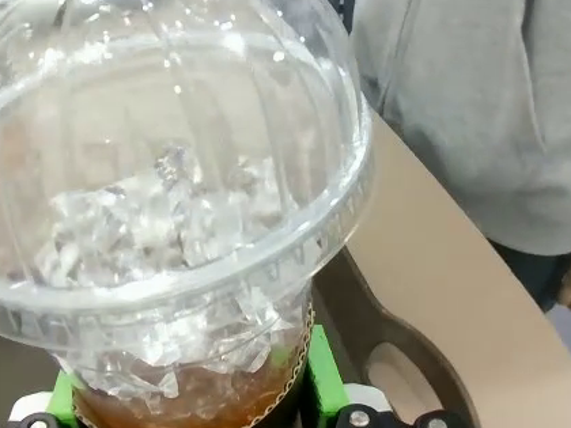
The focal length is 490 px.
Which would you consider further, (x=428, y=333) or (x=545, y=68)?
(x=545, y=68)

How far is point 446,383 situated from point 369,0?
395 mm

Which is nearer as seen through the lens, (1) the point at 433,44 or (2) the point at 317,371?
(2) the point at 317,371

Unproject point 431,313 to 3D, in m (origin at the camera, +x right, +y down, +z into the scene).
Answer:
(0.086, 0.058, 0.277)

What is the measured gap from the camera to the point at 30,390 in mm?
240

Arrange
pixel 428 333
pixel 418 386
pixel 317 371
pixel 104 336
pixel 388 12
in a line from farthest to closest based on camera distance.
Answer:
pixel 388 12 → pixel 428 333 → pixel 418 386 → pixel 317 371 → pixel 104 336

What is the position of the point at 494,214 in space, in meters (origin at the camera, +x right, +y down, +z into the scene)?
(0.202, 0.001, 0.448)

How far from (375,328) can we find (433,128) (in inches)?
10.23

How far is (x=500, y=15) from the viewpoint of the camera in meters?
0.34

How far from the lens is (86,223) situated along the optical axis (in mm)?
70

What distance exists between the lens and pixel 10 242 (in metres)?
0.07

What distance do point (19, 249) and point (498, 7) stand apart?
1.239ft

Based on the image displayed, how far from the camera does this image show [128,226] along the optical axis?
2.76 inches

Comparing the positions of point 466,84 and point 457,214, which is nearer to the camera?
point 457,214

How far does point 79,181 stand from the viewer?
0.232 ft

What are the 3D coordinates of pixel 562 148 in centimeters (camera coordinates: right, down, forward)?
(23.0, -5.2, 36.2)

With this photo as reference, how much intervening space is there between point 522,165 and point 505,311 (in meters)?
0.17

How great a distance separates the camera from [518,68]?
1.122 ft

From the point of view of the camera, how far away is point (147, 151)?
0.236 ft

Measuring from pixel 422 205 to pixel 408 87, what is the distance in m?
0.16

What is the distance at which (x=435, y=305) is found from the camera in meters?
0.28

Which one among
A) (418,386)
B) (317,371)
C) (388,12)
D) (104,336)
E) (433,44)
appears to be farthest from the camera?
(388,12)

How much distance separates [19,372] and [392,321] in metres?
0.21
